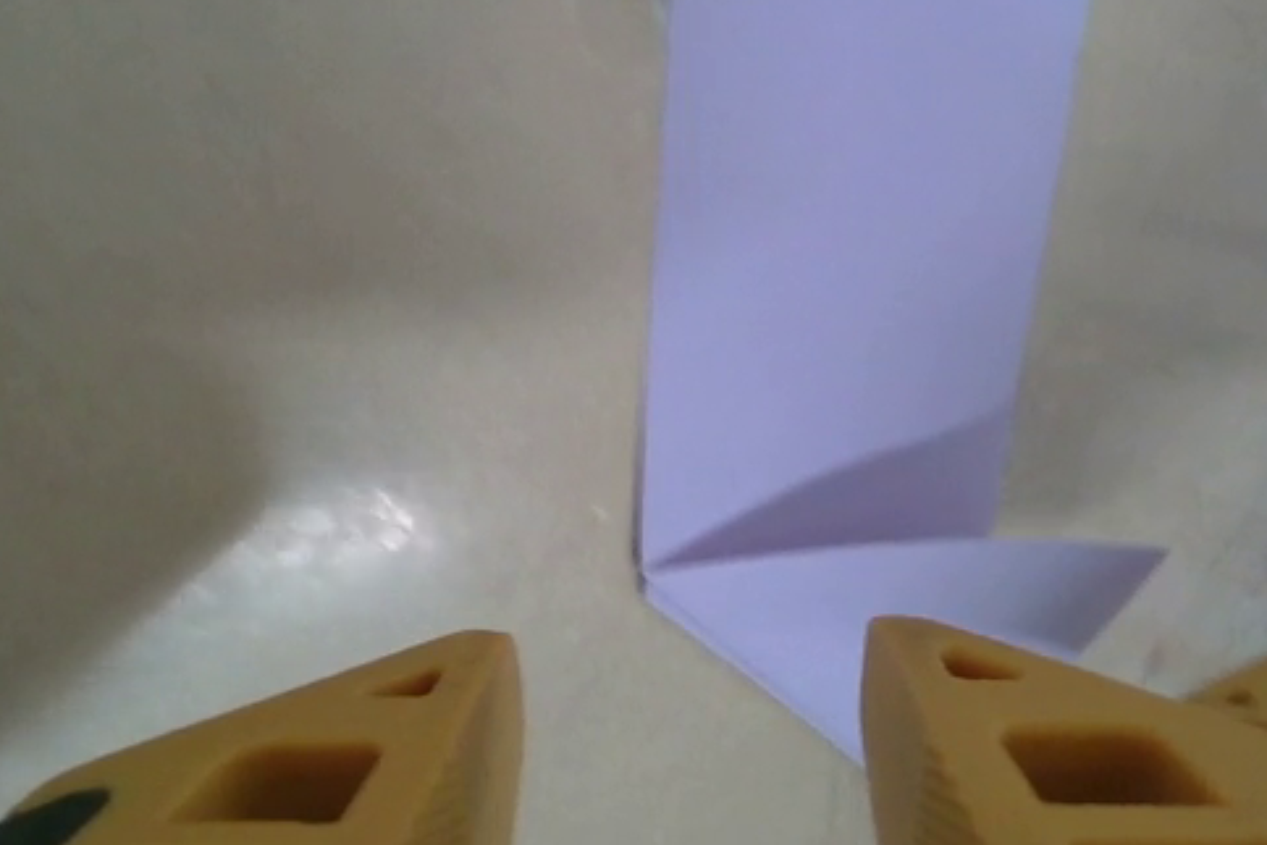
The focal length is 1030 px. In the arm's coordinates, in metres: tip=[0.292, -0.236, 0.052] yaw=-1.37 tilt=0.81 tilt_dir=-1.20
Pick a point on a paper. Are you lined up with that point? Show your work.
Paper: at (874, 43)
Going straight down, the gripper lands at: (456, 517)
Offset right in the image ≈ 0.072 m
Offset up in the image ≈ 0.049 m
Image right, in the arm's axes = (cos(yaw), sin(yaw)) = (cos(-1.37), sin(-1.37)) = (0.199, -0.980)
Image up, in the arm's axes = (-sin(yaw), cos(yaw)) = (0.980, 0.199)
Move = offset right × image right + offset up × image up = 0.072 × (0.199, -0.980) + 0.049 × (0.980, 0.199) = (0.062, -0.061) m
New position = tip + move = (0.292, -0.236) + (0.062, -0.061) = (0.354, -0.297) m
Distance to move = √(0.062² + (-0.061)²) = 0.087 m
Lined up (within 0.02 m)? 0.087 ≥ 0.02, so no
